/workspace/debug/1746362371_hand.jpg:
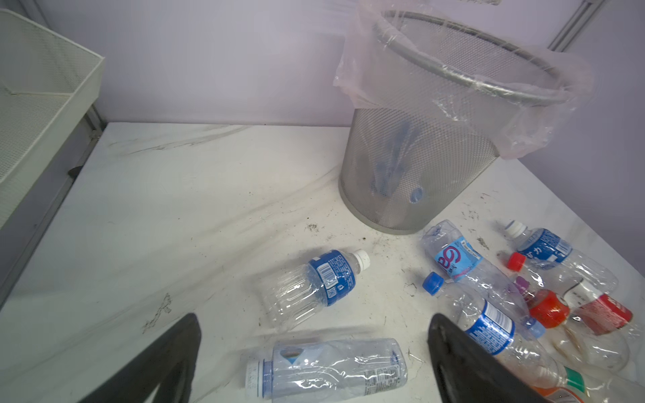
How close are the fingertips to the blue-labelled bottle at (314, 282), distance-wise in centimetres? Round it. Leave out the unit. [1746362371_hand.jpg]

23

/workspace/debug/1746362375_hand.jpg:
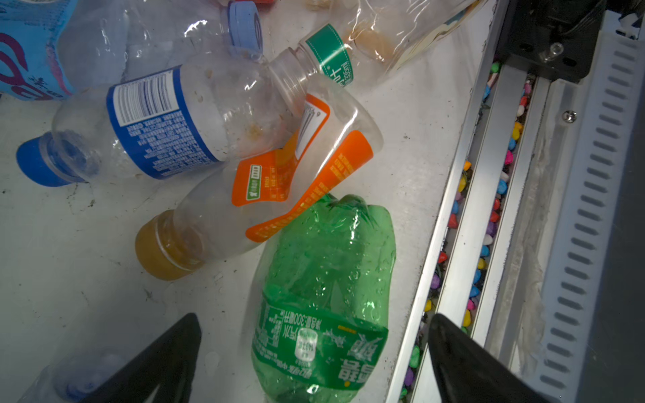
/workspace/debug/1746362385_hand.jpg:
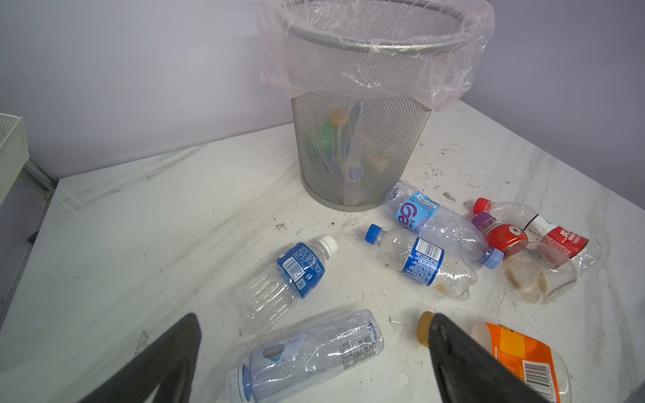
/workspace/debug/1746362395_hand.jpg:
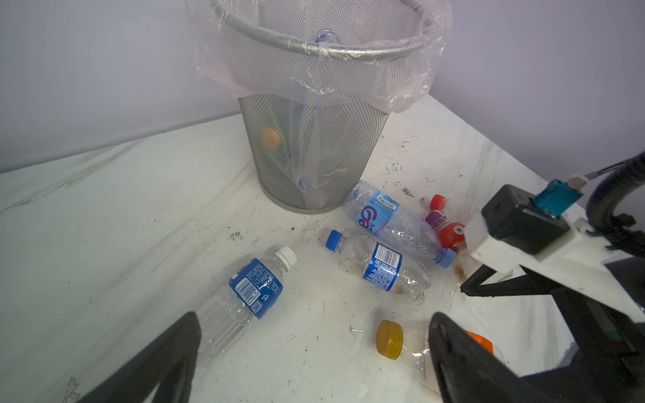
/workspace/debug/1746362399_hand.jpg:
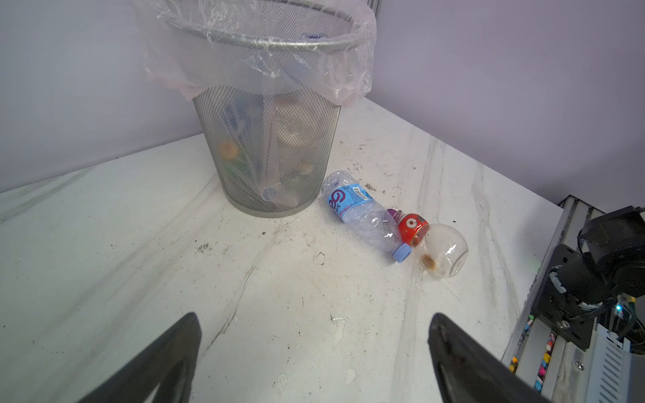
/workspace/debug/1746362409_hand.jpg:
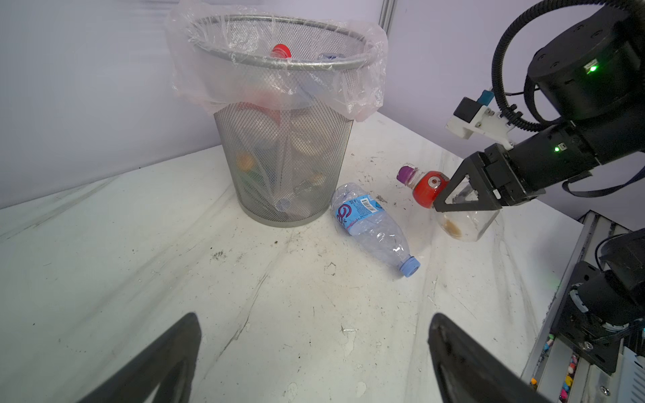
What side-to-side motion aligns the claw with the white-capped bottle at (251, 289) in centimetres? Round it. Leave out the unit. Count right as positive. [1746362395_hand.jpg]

-8

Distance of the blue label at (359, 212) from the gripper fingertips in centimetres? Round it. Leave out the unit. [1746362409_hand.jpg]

33

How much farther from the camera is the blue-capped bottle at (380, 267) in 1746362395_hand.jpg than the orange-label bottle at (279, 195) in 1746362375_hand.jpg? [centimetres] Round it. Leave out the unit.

21

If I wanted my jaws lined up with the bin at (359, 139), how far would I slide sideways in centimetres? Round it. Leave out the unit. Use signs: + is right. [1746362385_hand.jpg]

7

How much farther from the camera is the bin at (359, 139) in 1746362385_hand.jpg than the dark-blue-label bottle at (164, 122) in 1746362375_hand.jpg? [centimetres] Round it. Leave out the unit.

20

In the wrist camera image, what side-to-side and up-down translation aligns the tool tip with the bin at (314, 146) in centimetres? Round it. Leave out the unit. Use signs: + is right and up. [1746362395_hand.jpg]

0, 1

